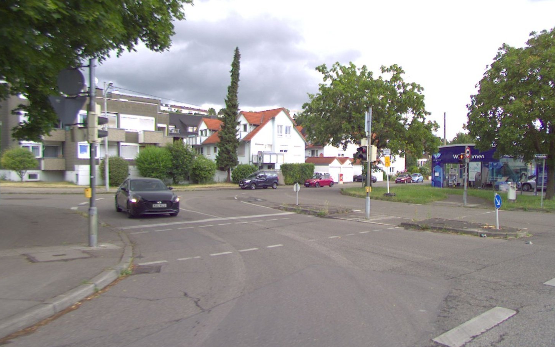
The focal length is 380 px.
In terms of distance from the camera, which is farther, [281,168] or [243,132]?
[243,132]

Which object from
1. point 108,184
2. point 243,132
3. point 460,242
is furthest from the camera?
point 243,132

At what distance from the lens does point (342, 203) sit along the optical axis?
67.0 ft

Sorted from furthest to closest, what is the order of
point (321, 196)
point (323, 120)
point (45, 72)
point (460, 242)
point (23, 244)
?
1. point (323, 120)
2. point (321, 196)
3. point (45, 72)
4. point (460, 242)
5. point (23, 244)

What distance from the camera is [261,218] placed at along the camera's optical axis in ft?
46.5

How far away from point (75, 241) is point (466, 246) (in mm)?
8999

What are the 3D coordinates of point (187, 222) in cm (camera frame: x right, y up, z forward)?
(-300, -157, 1303)

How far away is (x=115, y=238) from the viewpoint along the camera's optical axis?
965 centimetres

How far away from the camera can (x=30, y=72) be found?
9.87m

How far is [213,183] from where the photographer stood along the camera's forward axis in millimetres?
41840

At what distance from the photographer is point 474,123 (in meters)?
22.3

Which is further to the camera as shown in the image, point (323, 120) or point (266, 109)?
point (266, 109)

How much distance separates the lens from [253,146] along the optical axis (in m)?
51.2

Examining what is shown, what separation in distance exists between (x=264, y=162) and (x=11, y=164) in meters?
27.9

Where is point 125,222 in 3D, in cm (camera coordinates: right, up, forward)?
(-510, -159, 1318)

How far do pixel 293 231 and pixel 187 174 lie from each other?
96.6ft

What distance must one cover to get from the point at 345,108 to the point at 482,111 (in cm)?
1131

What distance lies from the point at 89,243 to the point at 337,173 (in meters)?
51.9

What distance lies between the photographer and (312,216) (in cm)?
1511

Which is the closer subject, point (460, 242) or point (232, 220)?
point (460, 242)

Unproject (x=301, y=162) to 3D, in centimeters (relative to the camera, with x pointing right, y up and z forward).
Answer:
(361, 163, 5696)

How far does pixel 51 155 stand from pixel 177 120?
39.7 m

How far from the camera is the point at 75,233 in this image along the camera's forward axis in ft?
33.0
